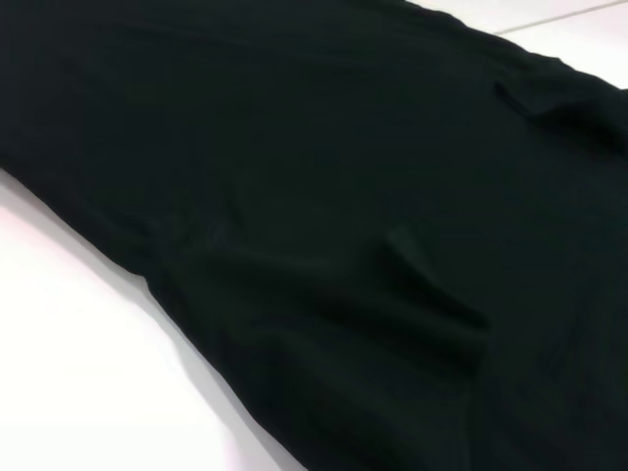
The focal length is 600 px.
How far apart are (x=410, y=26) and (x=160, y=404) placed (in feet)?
1.64

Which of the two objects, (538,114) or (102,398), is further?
(538,114)

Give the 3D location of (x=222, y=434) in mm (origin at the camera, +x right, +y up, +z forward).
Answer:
(-35, -82, 251)

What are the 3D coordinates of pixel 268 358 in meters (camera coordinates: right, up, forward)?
(-0.018, -0.055, 0.276)

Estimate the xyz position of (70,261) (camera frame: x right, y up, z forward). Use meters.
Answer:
(-0.125, -0.012, 0.319)

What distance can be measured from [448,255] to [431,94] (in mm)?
204

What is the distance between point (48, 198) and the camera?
35.5 centimetres

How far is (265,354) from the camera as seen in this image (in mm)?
278

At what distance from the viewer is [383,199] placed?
1.243 feet

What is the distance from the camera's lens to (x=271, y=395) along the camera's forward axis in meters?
0.27

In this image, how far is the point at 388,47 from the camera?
1.898ft

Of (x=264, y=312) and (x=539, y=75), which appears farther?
(x=539, y=75)

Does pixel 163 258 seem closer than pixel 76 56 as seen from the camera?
Yes

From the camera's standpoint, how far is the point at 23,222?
1.117 ft

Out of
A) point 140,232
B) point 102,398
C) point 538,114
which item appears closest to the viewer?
point 102,398

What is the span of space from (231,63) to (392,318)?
0.30m

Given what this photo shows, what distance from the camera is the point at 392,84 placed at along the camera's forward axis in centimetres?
51.4

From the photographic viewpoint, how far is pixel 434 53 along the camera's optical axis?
1.901ft

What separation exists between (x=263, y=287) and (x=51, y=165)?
17.0 cm

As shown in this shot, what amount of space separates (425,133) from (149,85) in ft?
0.70

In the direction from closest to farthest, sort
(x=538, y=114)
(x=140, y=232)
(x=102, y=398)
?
(x=102, y=398), (x=140, y=232), (x=538, y=114)

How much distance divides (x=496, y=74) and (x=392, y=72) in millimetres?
99

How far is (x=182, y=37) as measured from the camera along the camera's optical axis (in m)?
0.54
